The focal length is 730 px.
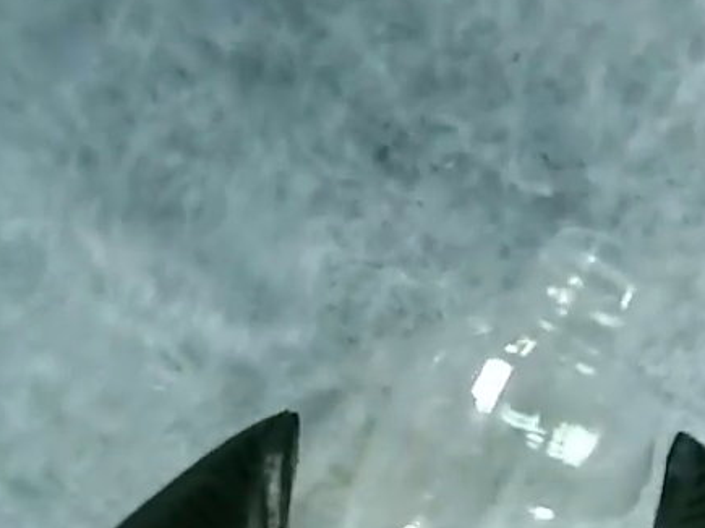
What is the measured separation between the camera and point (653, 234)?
0.121 metres

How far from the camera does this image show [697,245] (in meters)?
0.121

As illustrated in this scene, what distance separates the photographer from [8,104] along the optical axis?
123mm

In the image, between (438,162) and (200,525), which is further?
(438,162)

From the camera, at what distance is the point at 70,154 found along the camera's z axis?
126mm

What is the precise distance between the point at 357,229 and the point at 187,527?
5.6 centimetres

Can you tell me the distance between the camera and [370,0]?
0.111 meters

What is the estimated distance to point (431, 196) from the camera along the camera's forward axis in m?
0.122

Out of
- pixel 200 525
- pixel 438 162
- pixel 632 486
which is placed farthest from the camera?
pixel 632 486

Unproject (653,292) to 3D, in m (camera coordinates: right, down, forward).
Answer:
(0.052, 0.005, 0.125)

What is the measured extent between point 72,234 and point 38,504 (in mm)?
67

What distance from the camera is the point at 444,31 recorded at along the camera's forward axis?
0.367 ft

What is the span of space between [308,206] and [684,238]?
0.063m

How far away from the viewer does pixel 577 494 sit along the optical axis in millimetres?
145

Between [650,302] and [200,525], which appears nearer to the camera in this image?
[200,525]

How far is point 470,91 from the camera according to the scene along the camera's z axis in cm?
11.5

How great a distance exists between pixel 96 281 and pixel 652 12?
103 mm

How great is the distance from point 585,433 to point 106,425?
0.096 meters

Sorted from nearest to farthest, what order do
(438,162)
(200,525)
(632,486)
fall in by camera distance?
(200,525), (438,162), (632,486)

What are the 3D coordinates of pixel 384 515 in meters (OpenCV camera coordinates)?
(0.007, 0.053, 0.152)

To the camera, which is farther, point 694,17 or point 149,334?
point 149,334

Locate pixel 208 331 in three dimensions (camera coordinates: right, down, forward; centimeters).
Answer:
(-2.7, 1.3, 13.8)
